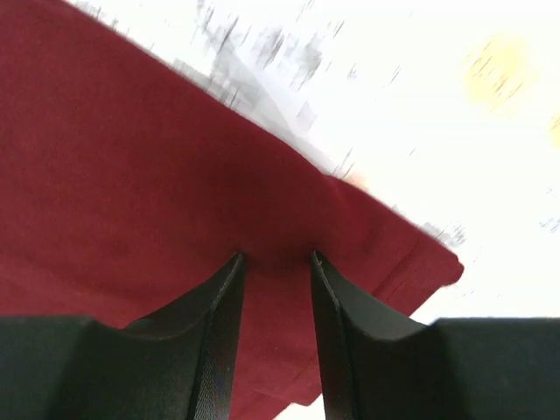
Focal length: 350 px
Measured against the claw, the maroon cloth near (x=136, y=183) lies left.
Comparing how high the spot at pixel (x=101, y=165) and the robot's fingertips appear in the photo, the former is higher.
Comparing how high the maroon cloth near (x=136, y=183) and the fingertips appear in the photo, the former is higher.
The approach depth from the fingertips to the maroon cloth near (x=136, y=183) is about 0.8 inches.
